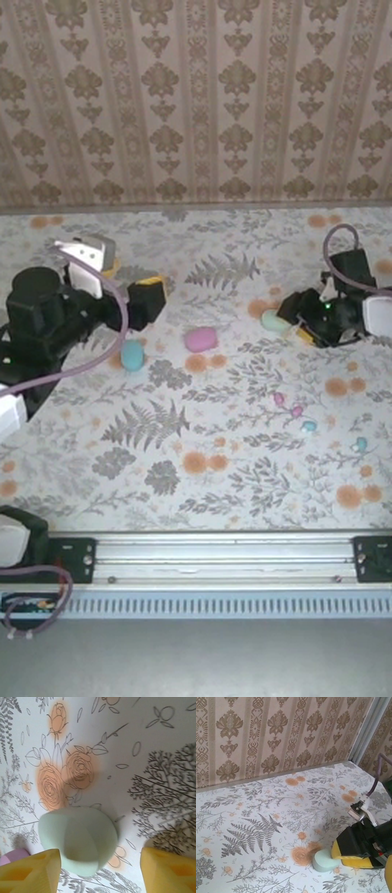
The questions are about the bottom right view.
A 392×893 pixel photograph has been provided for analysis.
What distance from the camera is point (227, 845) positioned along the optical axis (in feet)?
1.36

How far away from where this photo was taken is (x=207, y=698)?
1.397ft

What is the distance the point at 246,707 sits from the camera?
0.49 meters

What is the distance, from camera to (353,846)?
1.231 feet

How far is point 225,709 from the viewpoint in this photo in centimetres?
46.3

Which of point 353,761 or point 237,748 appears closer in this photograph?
point 237,748

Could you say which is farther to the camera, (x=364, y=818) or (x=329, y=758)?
(x=329, y=758)

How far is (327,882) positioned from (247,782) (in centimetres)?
34.3

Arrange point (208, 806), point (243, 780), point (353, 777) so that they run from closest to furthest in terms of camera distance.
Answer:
point (208, 806) < point (243, 780) < point (353, 777)

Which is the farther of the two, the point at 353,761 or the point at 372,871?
the point at 353,761

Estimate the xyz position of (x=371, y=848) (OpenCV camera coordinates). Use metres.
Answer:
(0.140, 0.096, 0.374)

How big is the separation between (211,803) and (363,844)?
354 millimetres

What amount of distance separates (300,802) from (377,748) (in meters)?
0.46

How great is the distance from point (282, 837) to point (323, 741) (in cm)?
42.2

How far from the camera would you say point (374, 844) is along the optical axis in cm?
36.1

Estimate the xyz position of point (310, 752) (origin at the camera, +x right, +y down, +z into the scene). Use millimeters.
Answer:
(59, -153, 741)

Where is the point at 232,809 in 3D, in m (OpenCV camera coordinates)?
(-0.152, 0.036, 0.493)

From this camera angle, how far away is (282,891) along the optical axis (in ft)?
1.22

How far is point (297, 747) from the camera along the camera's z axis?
26.85 inches

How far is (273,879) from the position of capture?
0.38 metres

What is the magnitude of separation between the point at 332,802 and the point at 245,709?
35.0 cm

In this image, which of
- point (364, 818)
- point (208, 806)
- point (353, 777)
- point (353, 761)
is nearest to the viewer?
point (364, 818)

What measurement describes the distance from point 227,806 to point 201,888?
206 mm
